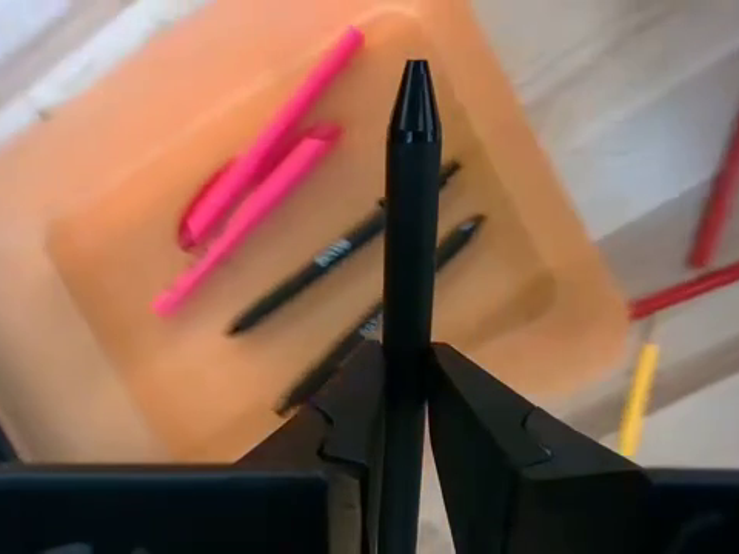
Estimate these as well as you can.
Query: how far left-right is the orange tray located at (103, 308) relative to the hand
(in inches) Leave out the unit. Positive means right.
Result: -6.0
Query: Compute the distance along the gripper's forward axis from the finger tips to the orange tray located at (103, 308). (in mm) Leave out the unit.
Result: 150
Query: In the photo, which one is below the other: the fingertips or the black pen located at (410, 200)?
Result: the fingertips
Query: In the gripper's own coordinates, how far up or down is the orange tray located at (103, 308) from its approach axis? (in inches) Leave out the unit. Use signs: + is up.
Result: -2.0
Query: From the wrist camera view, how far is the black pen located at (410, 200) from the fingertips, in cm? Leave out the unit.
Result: 3.9
